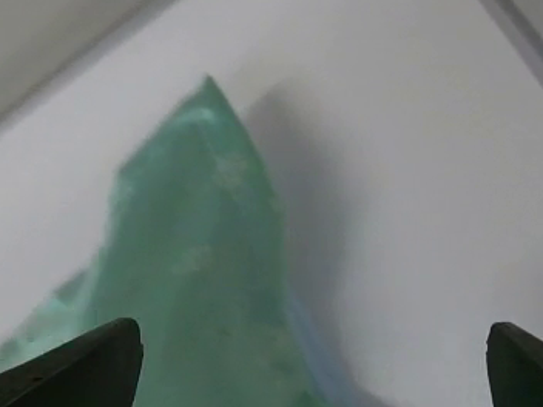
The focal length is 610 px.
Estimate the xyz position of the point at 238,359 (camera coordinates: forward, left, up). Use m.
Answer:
(0.379, 0.021, -0.099)

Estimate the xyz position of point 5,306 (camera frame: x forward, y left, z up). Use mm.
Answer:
(555, 235, -92)

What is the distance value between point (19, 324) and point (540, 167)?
44.6 cm

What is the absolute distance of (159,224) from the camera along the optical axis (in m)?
0.406

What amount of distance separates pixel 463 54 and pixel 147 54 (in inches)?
10.85

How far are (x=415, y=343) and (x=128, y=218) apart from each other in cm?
21.4

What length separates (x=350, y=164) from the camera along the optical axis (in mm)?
461

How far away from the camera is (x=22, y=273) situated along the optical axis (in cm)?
55.5

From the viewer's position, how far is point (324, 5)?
504mm

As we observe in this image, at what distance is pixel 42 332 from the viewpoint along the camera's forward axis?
507 millimetres

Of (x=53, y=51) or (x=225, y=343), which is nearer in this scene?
(x=225, y=343)

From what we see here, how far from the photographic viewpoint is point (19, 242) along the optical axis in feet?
1.854

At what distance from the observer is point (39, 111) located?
59.3cm

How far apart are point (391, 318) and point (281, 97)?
0.198 meters

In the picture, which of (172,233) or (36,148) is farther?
(36,148)

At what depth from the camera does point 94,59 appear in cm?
57.9

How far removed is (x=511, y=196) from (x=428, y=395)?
5.90 inches

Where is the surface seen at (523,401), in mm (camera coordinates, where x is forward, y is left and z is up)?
(113, -50, -39)

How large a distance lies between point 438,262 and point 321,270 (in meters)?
0.087

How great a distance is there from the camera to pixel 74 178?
0.558 meters

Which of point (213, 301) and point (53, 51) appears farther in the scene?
point (53, 51)
